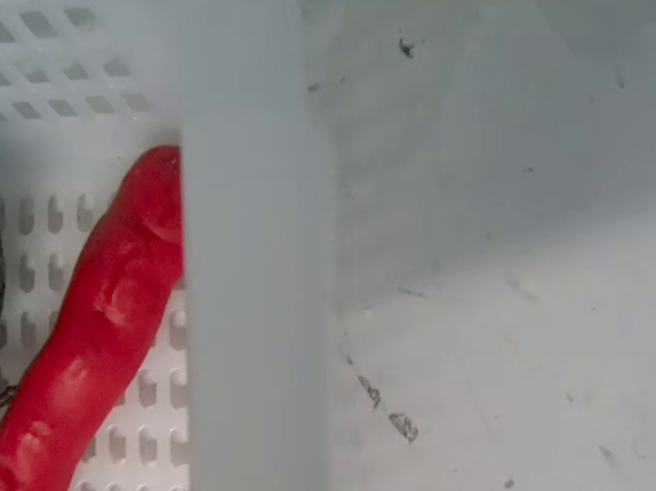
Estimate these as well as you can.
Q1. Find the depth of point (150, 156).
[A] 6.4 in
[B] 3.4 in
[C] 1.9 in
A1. A

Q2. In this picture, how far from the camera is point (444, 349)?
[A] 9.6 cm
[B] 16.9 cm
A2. B

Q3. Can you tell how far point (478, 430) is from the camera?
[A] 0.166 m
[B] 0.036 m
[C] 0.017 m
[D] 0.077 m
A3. A

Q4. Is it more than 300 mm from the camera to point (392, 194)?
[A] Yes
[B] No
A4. B

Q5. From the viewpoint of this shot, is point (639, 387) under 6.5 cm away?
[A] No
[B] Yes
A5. A

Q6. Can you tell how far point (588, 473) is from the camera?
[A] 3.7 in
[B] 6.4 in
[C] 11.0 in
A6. B

